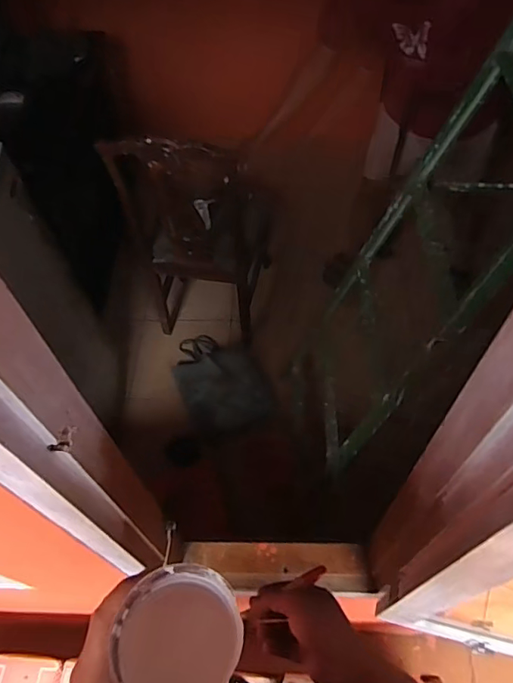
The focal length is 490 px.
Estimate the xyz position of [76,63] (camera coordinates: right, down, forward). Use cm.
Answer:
(-72.4, -112.3, 199.2)

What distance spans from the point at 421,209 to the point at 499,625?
154.6cm

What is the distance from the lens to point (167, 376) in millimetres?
1953

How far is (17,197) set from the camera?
1.242 meters

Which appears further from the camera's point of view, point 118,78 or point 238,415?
point 118,78

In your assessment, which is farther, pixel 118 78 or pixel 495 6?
pixel 118 78

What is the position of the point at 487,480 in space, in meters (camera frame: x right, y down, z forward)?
(0.204, 0.123, 0.436)

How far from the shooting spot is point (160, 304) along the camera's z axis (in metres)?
2.018

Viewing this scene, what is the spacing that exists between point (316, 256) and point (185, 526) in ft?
4.108

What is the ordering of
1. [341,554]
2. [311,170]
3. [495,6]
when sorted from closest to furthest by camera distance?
[341,554]
[495,6]
[311,170]

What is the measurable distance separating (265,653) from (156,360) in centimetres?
158.7

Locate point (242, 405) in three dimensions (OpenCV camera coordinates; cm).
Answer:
(-5.1, 23.5, 181.5)

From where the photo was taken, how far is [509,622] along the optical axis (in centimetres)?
174.6

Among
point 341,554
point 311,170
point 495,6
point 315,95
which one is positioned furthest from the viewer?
point 311,170

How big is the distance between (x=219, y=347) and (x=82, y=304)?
586 millimetres

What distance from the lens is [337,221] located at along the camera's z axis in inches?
83.33

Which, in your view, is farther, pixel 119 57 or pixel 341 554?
pixel 119 57

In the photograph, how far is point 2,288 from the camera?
35.8 cm

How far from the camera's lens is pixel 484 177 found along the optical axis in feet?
5.312

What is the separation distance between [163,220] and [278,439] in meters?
0.863

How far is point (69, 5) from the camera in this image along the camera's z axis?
6.150 ft

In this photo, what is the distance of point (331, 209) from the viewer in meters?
2.086

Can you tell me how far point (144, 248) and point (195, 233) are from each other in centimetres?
26.7
